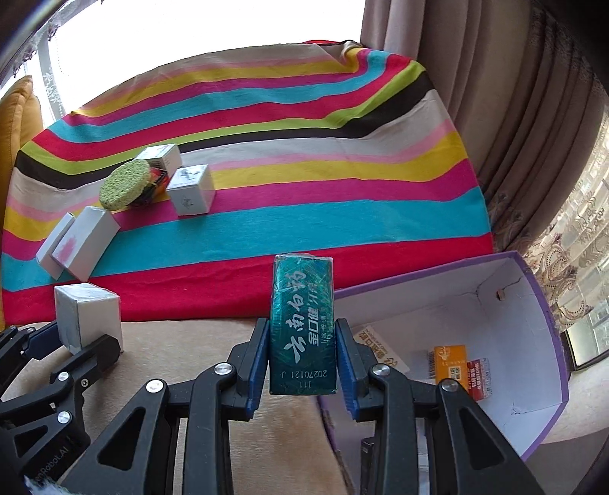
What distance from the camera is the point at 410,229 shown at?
23.6 centimetres

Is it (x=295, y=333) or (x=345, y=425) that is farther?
(x=345, y=425)

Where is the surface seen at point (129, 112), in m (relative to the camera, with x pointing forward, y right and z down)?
(0.369, -0.420, -0.371)

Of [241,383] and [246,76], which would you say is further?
[246,76]

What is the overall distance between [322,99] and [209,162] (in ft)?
0.926

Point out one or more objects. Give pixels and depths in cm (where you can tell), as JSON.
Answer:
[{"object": "open purple box", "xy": [548, 328]}, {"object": "yellow leather seat", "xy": [19, 114]}, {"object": "white carton", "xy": [377, 345]}, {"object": "orange packet", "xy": [451, 362], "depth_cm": 22.3}, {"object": "teal green pack", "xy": [303, 324], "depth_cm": 10.1}]

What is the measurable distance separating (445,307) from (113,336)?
37.9 cm

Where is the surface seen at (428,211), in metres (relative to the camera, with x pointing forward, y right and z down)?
(0.255, 0.159, -0.064)

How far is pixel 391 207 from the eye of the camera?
25.5 centimetres

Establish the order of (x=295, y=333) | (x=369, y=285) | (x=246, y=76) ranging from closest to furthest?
(x=295, y=333) < (x=369, y=285) < (x=246, y=76)

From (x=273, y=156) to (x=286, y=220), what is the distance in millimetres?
133

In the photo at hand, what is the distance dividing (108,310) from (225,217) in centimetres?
16.3

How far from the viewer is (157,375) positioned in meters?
0.108

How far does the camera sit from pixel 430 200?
0.876 ft

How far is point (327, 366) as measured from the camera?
9.6 cm

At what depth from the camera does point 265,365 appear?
94mm

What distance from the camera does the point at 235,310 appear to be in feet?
0.608

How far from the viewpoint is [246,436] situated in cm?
9.1
